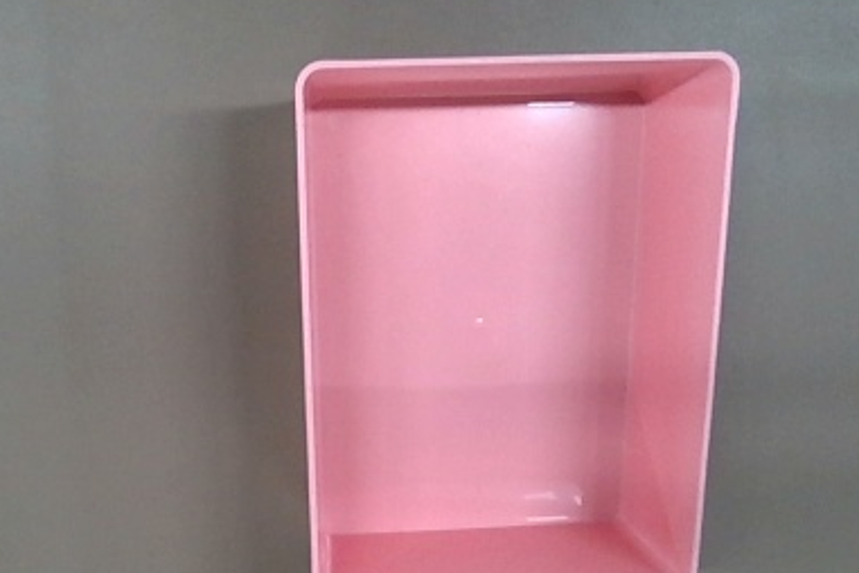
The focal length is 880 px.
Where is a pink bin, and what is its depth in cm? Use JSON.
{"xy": [512, 217], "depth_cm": 58.2}
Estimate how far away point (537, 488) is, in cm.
63.3
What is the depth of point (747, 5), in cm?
55.4
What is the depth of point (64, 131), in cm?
55.4
